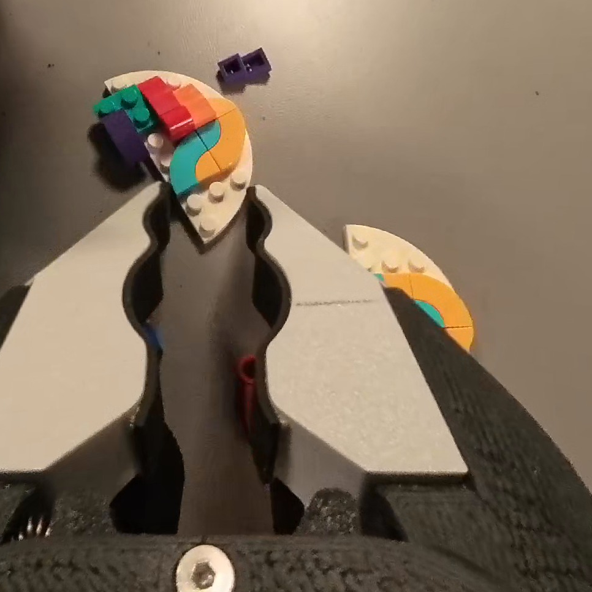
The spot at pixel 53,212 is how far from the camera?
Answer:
14 cm
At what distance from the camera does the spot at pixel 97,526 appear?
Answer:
6 cm
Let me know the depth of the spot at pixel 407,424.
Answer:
8 cm
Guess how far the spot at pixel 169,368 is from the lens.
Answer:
14 cm
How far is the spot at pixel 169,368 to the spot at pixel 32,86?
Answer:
10 cm
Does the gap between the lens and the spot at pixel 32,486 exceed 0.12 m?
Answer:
nope
